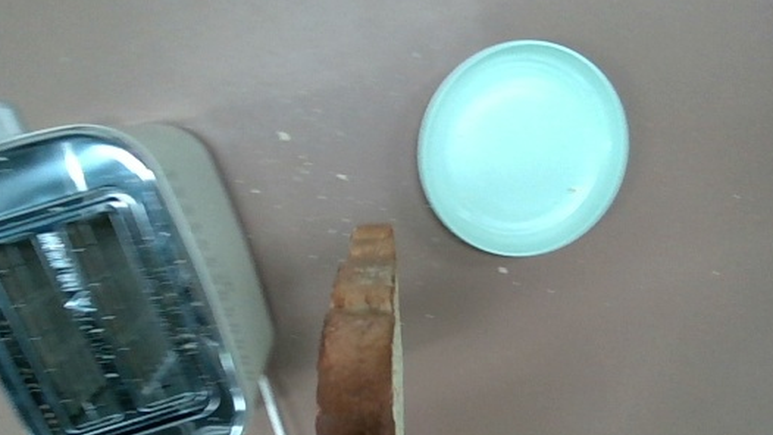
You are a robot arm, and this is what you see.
how wide the blue plate located at (523,128) is? No need to be exact. Answer in a sentence.
=> Side to side, the width of the blue plate located at (523,128) is about 201 millimetres.
